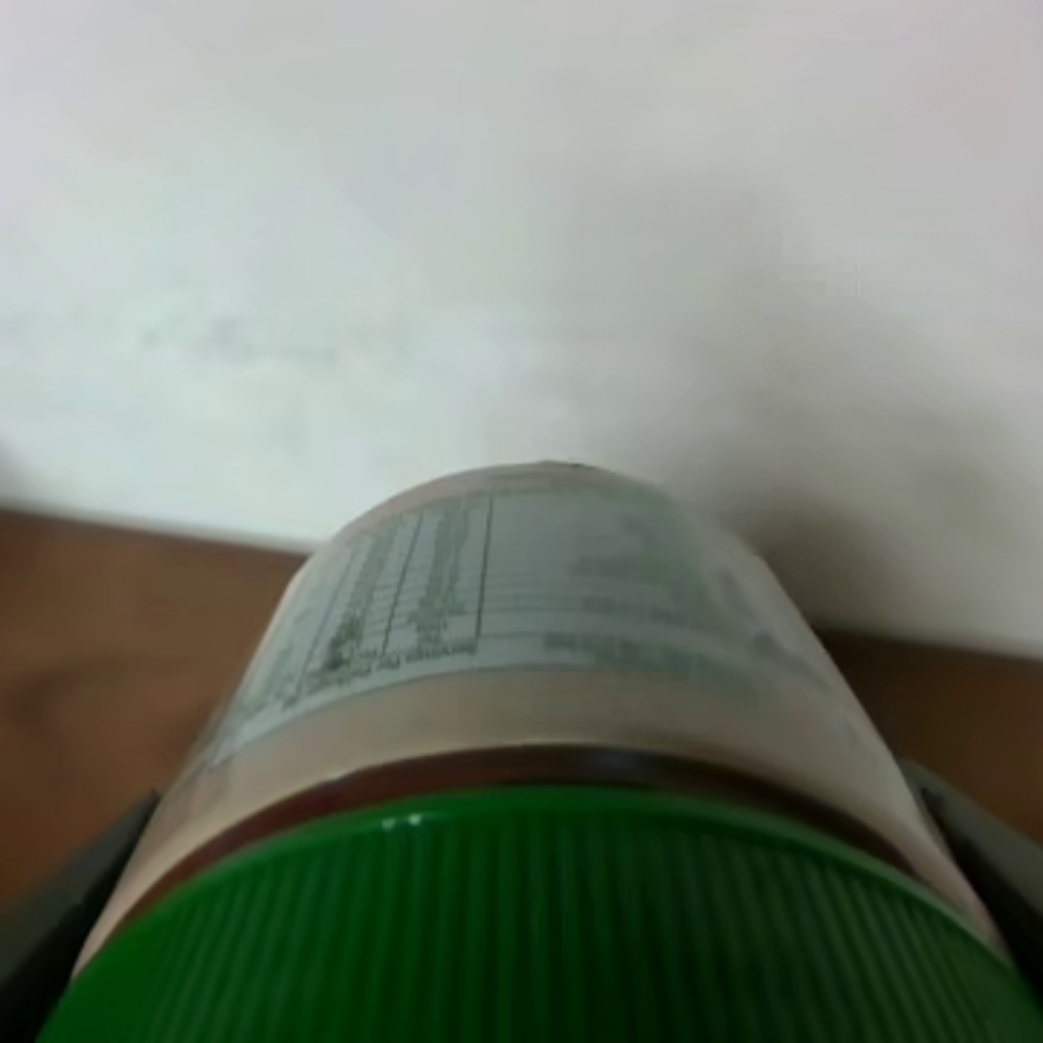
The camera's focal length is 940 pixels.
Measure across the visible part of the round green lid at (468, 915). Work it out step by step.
Physical size ≈ 5.2 cm
Endpoints: (140, 915), (954, 915)
Size in the image = 954 - 140 = 814 px
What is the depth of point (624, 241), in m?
0.291
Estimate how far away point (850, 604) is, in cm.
42.4
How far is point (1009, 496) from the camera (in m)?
0.346
